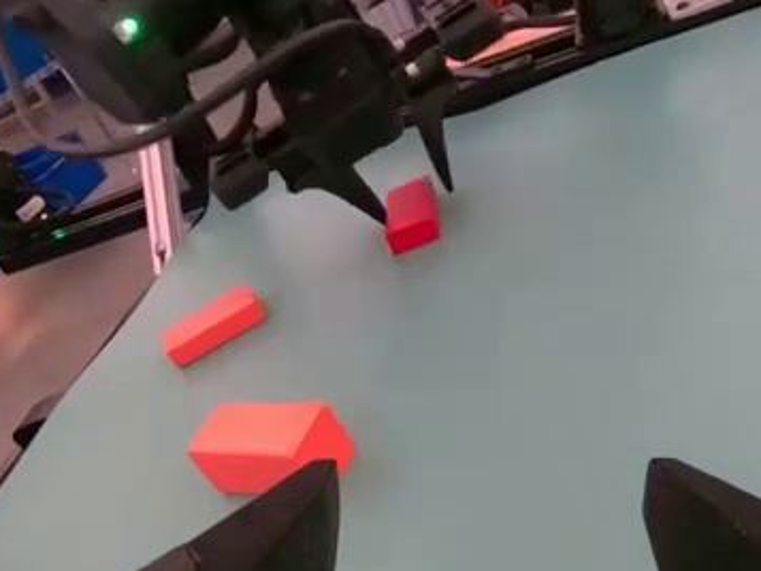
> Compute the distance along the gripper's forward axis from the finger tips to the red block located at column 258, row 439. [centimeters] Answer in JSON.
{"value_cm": 14.2}
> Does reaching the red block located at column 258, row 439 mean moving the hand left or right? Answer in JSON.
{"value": "left"}
